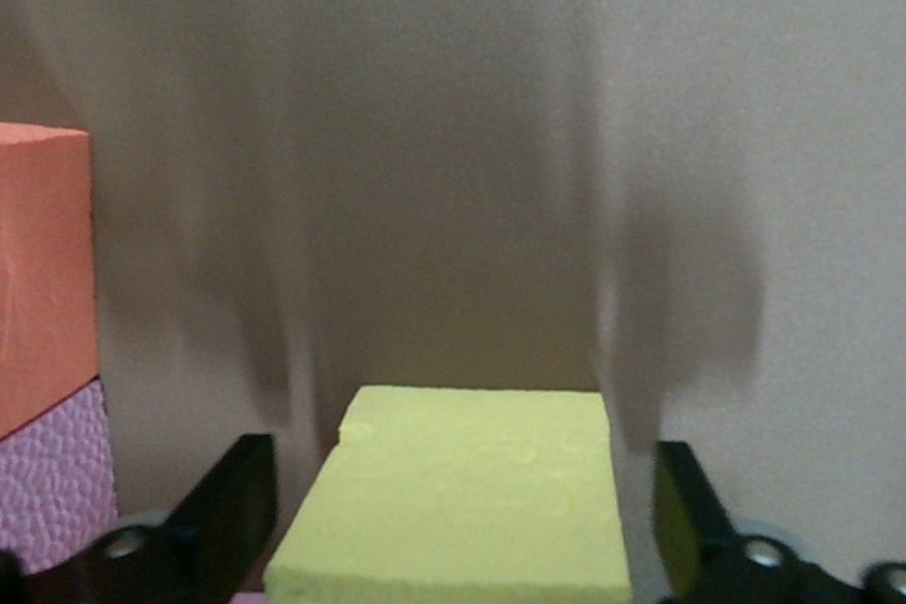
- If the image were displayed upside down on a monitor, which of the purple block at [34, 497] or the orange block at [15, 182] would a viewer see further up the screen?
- the purple block
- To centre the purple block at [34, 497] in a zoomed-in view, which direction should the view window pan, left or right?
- left
